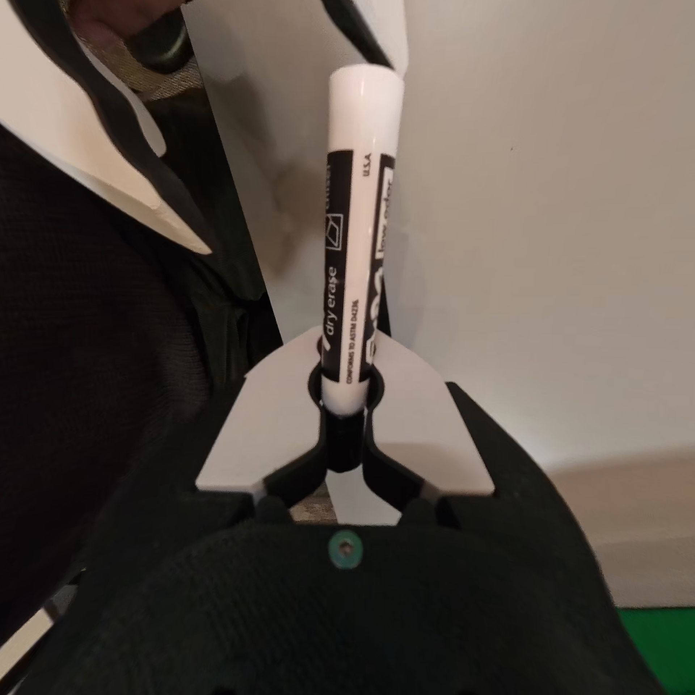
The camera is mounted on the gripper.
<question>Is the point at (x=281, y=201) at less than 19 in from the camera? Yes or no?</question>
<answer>Yes.</answer>
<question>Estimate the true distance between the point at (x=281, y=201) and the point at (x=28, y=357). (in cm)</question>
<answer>18.7 cm.</answer>
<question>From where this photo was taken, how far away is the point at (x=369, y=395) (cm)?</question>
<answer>10.7 cm.</answer>
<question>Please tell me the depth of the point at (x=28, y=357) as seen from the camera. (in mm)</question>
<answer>182 mm.</answer>
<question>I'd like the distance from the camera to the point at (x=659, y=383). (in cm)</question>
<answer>18.2 cm.</answer>
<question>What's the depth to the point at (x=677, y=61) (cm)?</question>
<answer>14.1 cm.</answer>
